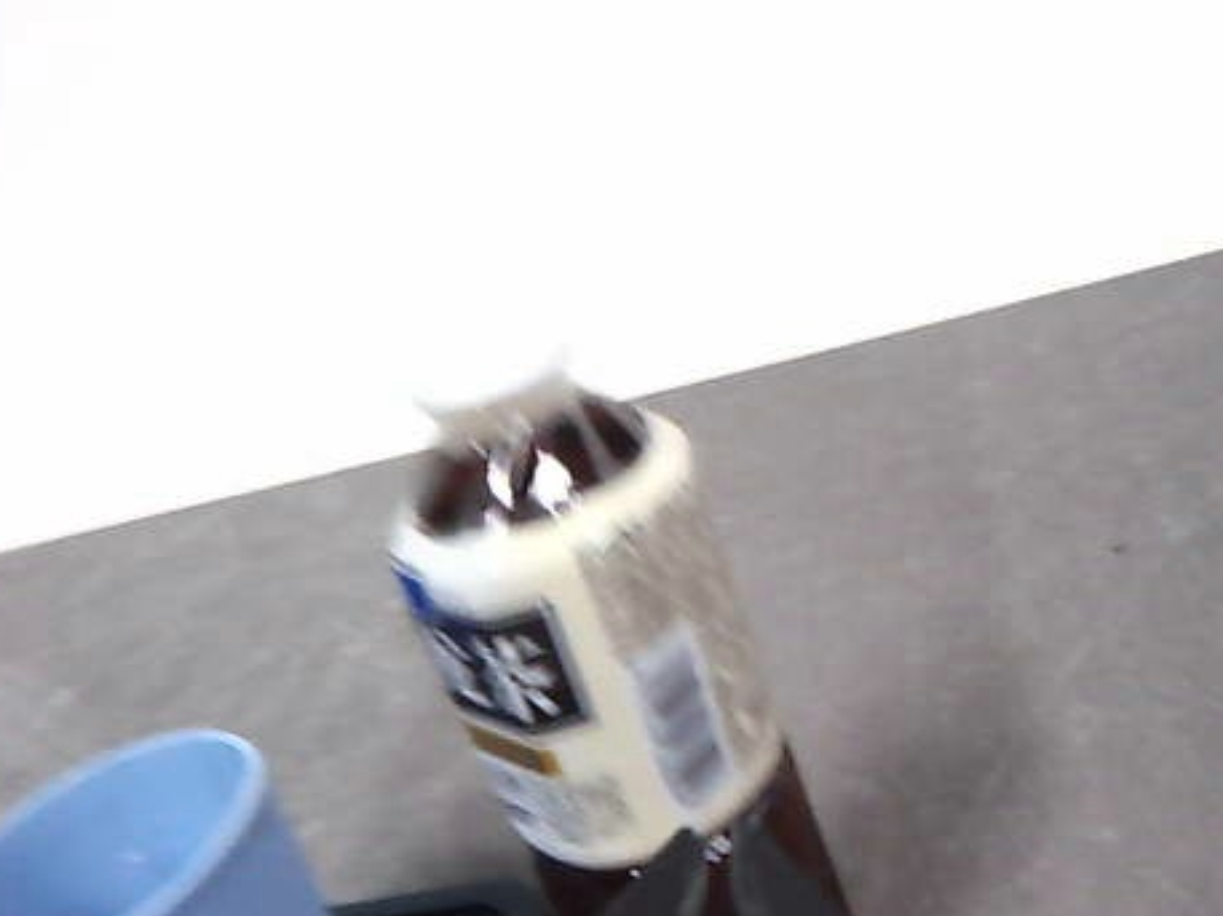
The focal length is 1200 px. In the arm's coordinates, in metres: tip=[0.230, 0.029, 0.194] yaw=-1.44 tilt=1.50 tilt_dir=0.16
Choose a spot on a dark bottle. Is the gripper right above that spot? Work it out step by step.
Dark bottle: at (582, 673)
Where the gripper would land: below the picture
Error right in the picture ≈ -0.035 m
Error up in the picture ≈ 0.095 m
Picture right, in the arm's axes = (cos(yaw), sin(yaw)) = (cos(-1.44), sin(-1.44)) = (0.130, -0.991)
Picture up, in the arm's axes = (-sin(yaw), cos(yaw)) = (0.991, 0.130)
Move = error right × picture right + error up × picture up = -0.035 × (0.130, -0.991) + 0.095 × (0.991, 0.130) = (0.090, 0.047) m
Target = tip + move = (0.230, 0.029) + (0.090, 0.047) = (0.320, 0.076) m
Length of the move = √(0.090² + 0.047²) = 0.102 m
Lined up (within 0.02 m)? 0.102 ≥ 0.02, so no
